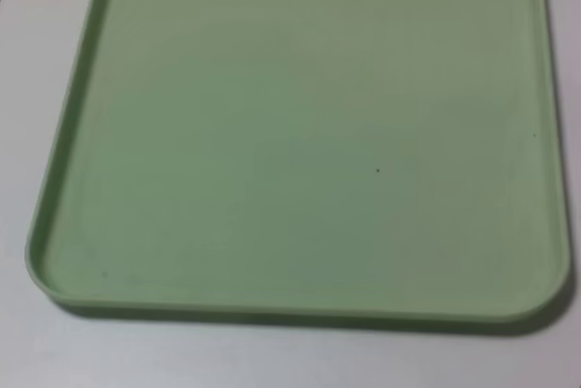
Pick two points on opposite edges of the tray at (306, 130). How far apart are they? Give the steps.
Actual size ≈ 26.3 cm
Edges: (61, 121), (555, 121)
Size in pixels = 555 − 61 = 494 px
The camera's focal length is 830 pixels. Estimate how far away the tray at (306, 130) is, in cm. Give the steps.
Distance = focal length × actual size / size in pixels = 830 × 26.3 / 494 = 44.2 cm
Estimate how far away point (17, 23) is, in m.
0.534
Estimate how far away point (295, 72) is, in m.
0.470
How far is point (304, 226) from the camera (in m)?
0.416
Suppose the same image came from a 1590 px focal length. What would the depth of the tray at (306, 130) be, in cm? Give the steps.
Distance = focal length × actual size / size in pixels = 1590 × 26.3 / 494 = 84.6 cm
